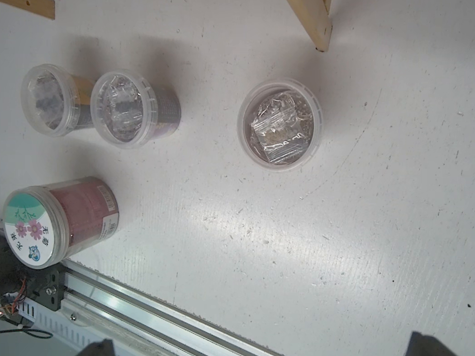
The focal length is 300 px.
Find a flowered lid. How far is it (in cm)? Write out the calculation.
Position in the image: (29, 230)
Edges: (13, 194), (43, 263)
Span in the image = √((43 − 13)² + (263 − 194)²) = 75 px
Physical span ≈ 7.5 cm
Distance from the camera = focal length × physical span / span in the image = 300 × 7.5 / 75 = 30.0 cm
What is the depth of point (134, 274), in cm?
38.8
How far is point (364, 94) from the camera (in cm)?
26.8
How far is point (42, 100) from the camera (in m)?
0.319
